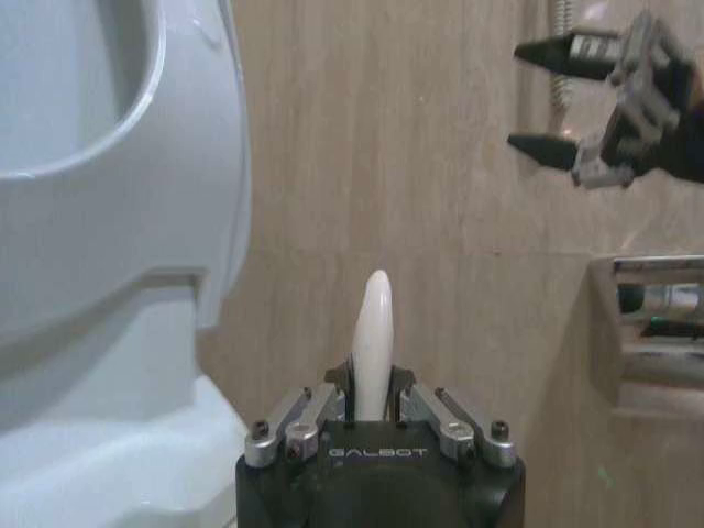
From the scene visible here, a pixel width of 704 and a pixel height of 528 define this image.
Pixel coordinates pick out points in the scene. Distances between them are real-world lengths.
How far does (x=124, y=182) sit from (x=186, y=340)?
0.366 ft

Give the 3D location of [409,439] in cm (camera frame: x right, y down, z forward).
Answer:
(2.0, 4.4, 12.4)

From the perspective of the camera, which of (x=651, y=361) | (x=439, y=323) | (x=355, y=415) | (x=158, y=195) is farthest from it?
(x=439, y=323)

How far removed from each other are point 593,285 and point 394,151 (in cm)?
31.0

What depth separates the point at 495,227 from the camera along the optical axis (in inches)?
19.97

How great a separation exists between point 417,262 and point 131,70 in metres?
0.399

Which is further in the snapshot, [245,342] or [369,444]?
[245,342]

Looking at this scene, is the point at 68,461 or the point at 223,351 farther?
the point at 223,351

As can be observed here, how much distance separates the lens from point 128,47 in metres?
0.248

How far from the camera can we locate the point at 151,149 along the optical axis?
23.5 cm

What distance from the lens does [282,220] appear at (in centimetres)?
62.3

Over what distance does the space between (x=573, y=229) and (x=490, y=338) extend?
15.5 cm

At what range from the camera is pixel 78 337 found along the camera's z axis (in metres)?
0.227

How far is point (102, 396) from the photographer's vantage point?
240 millimetres

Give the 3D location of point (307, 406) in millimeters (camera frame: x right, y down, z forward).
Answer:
(-19, 42, 146)

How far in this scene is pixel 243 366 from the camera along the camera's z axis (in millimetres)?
631

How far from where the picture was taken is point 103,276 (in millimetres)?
219

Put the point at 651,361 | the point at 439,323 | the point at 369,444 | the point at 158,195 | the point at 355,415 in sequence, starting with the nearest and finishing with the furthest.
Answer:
the point at 369,444, the point at 355,415, the point at 158,195, the point at 651,361, the point at 439,323

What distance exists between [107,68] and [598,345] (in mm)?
561

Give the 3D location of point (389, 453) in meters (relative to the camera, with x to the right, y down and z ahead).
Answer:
(0.012, 0.045, 0.116)

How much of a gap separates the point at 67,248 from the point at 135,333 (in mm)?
77

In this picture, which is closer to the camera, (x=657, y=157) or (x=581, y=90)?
(x=657, y=157)

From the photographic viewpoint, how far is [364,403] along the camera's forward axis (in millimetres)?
177
